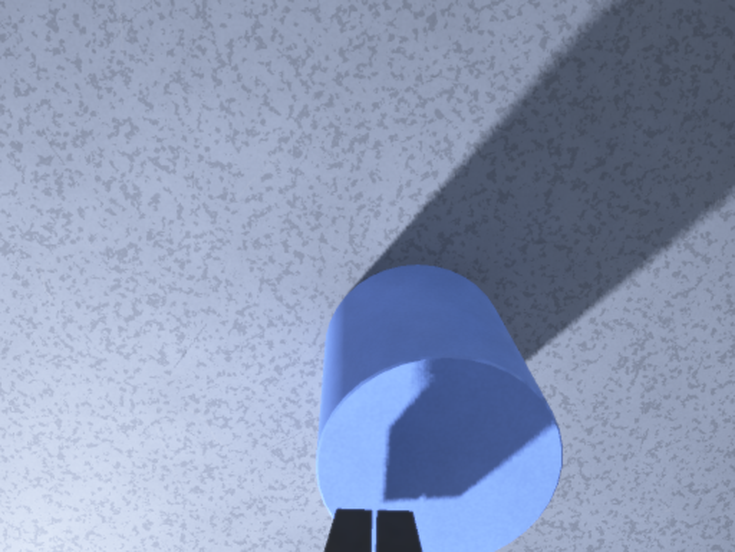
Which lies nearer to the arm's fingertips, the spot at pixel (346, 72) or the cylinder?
The cylinder
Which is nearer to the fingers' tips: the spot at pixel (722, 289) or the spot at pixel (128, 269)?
The spot at pixel (128, 269)
